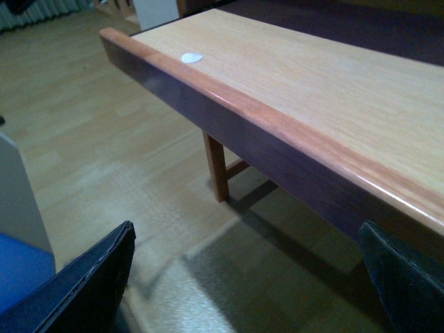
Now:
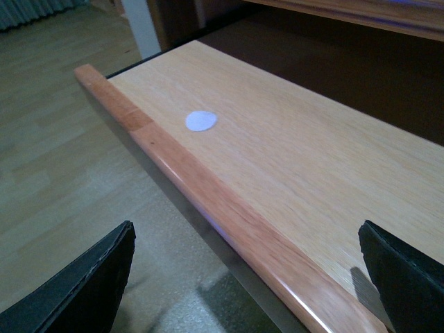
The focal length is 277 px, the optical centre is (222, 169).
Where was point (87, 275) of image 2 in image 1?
on the gripper
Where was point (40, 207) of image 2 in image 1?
[52, 181]
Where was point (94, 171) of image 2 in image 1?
[102, 151]
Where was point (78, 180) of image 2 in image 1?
[87, 159]
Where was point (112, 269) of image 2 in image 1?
on the gripper
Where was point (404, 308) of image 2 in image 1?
on the gripper
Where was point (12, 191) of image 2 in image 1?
[24, 167]
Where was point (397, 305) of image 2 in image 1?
on the gripper
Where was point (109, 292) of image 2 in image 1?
on the gripper
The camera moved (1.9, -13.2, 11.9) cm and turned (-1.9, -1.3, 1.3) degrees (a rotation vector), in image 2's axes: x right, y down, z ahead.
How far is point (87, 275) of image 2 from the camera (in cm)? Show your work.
In image 1: it moves with the camera, so can't triangulate
Depth by eye ≈ 7.1 cm
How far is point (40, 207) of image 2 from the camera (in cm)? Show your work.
In image 1: (52, 181)
Lens distortion: small
Corrected for the turn = (52, 181) rotated by (1.9, 1.3, -1.3) degrees = (61, 175)
Disparity in y = 175 - 207 = -32 px
Pixels from centre = 175 - 169 = 6 px
Depth = (focal length × move down - pixels from centre × move ahead) / disparity = (277 × (-13.2) - 6 × 11.9) / (-32) = (-3656.4 - 71.4) / (-32) = -3727.8 / (-32) = 116.5 cm
